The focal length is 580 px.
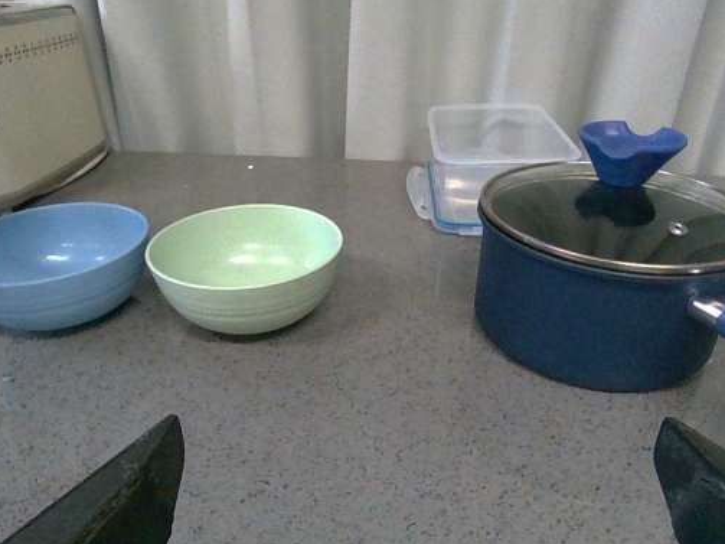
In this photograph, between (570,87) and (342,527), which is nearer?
(342,527)

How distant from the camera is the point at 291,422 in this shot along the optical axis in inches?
12.35

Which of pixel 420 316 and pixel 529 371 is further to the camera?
pixel 420 316

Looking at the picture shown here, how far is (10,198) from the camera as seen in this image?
1.853 feet

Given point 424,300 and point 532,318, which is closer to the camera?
point 532,318

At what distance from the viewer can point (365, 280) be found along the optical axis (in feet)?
1.503

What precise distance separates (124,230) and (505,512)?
0.348m

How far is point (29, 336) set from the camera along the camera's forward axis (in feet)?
1.272

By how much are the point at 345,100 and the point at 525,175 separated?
40.7cm

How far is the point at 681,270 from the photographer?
0.287m

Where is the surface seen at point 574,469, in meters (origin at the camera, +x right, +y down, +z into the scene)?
(0.107, 0.099, 0.283)

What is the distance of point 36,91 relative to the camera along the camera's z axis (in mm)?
593

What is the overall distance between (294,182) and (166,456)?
596mm

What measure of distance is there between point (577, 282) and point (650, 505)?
0.376 ft

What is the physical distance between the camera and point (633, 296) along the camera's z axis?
0.975 ft

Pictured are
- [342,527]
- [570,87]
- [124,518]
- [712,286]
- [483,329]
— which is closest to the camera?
[124,518]

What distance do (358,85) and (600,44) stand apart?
28.1cm

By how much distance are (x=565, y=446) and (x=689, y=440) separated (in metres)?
0.224

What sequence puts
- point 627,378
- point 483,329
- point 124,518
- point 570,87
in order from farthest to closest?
point 570,87 → point 483,329 → point 627,378 → point 124,518

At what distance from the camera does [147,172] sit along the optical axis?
0.700 metres

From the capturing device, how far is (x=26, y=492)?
270mm

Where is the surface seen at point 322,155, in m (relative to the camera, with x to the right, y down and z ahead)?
(-0.053, -0.153, 0.767)

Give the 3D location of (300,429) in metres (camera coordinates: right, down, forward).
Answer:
(-0.034, 0.086, 0.309)
